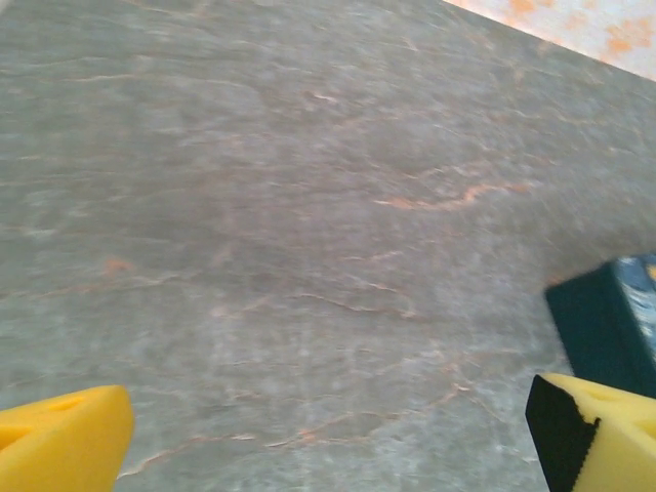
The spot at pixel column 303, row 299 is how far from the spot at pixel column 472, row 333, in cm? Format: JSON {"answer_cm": 14.5}
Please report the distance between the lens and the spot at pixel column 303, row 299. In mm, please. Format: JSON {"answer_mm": 314}
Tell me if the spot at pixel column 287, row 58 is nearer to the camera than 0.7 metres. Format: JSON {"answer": true}
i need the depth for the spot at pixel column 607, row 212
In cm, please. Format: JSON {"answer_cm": 42.8}
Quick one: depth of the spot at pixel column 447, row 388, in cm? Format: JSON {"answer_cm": 31.4}
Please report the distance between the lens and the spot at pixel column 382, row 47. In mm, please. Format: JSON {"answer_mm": 442}
